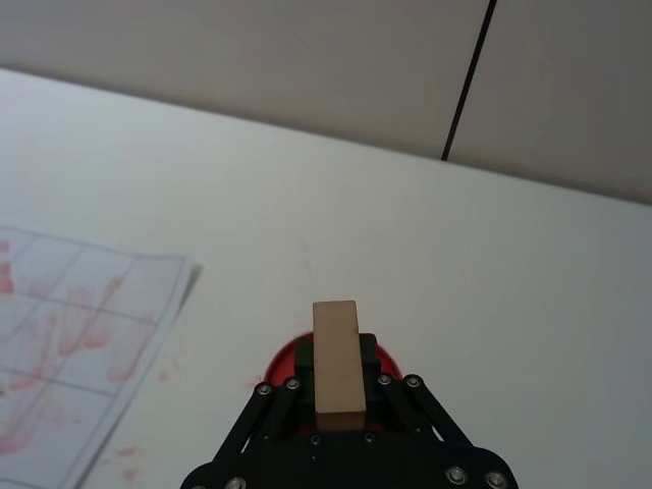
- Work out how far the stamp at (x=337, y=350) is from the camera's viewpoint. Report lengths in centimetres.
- 14.8 cm.
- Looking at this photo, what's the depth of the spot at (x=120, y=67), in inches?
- 14.8 in.
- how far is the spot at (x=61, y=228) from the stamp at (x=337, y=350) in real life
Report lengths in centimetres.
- 21.1 cm.
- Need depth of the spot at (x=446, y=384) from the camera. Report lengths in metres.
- 0.213 m.
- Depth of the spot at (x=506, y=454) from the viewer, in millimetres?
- 193 mm.
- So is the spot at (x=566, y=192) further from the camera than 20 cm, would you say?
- Yes.
